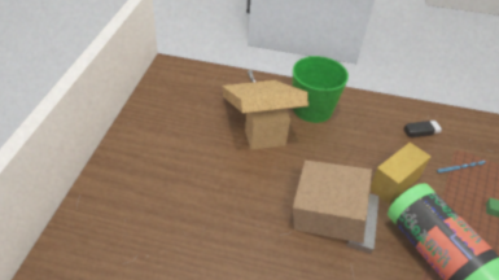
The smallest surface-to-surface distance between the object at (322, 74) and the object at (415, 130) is 4.3 in.
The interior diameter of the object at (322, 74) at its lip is 3.2 in.
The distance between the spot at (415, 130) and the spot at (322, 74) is 6.6 in.
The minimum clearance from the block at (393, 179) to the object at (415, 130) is 2.4 in.
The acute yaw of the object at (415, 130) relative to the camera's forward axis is 74 deg.
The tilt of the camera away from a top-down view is 43 deg.
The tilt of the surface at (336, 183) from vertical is 80 deg.
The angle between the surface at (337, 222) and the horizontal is 89 deg.
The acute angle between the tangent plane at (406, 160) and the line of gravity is 90 deg.
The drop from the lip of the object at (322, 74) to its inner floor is 2.8 in.
